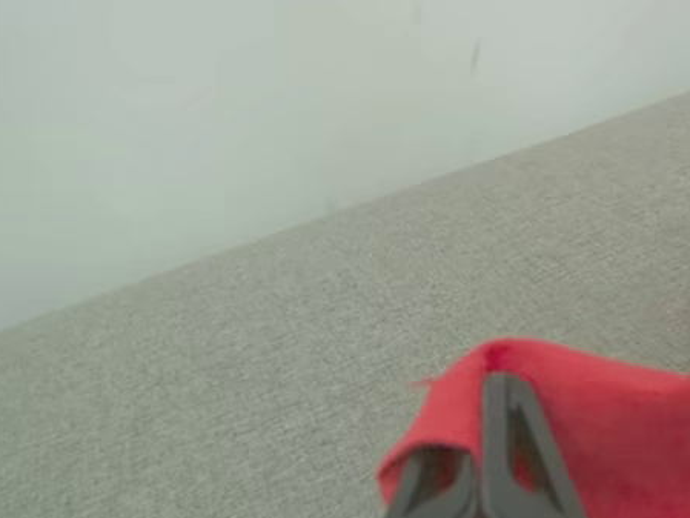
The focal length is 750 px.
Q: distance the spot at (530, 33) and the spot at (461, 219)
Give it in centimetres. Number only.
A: 25.9
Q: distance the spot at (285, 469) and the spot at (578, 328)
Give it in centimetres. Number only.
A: 10.1
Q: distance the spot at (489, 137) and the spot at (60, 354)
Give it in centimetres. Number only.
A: 34.8
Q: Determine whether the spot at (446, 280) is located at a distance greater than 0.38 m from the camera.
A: No
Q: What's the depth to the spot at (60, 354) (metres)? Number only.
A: 0.311
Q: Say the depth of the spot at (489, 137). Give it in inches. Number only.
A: 21.8
